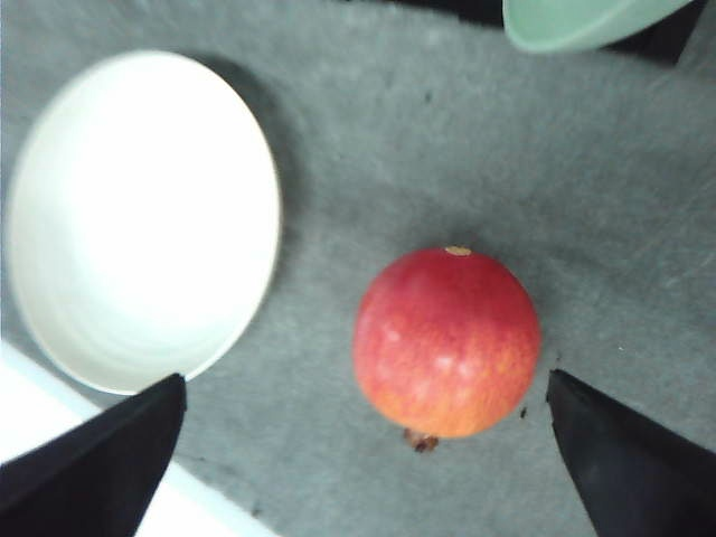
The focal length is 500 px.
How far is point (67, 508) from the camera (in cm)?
7.3
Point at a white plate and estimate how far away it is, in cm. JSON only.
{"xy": [145, 212], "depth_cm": 32.1}
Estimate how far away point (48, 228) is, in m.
0.338
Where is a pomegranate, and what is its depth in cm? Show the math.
Position in the image: (445, 340)
Opposite edges: (378, 274), (511, 410)
Size in the image = sqrt((511 - 378)^2 + (410 - 274)^2) = 190 px
Physical size: about 7.7 cm
Depth = focal length * physical size / size in the image = 500 * 7.7 / 190 = 20.3 cm
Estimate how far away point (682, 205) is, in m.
0.224
